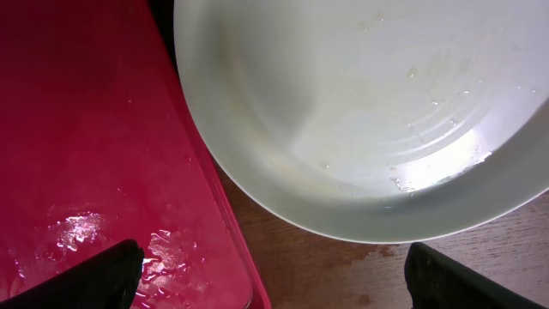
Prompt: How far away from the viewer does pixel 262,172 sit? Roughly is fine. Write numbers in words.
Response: Fifteen centimetres

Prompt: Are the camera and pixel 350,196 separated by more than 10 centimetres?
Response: Yep

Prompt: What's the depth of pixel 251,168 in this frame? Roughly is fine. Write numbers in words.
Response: Fifteen centimetres

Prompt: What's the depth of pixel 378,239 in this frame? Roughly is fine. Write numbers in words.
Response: Fifteen centimetres

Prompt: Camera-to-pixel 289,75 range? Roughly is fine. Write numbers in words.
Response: Fourteen centimetres

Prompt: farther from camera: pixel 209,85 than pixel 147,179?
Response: Nope

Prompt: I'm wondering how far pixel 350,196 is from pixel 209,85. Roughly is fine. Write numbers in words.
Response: Ten centimetres

